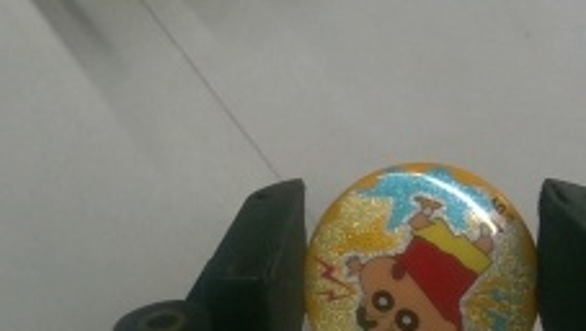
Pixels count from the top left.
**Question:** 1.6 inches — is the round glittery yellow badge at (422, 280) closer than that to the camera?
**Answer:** No.

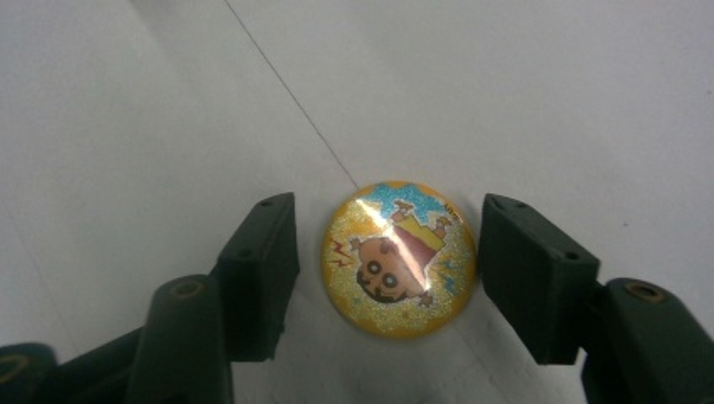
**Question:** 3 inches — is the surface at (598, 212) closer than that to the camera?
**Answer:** No.

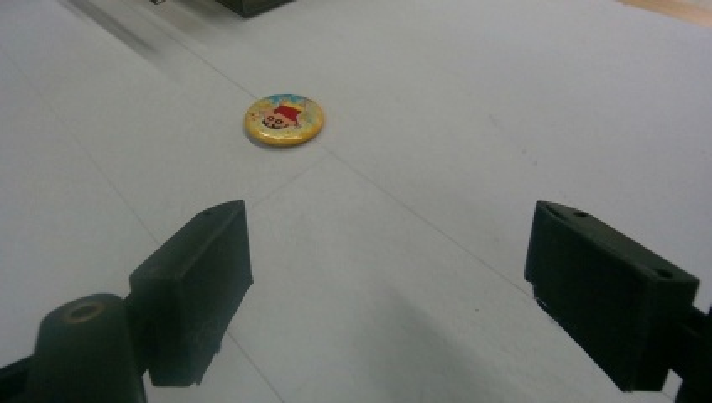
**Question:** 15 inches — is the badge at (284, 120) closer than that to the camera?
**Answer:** Yes.

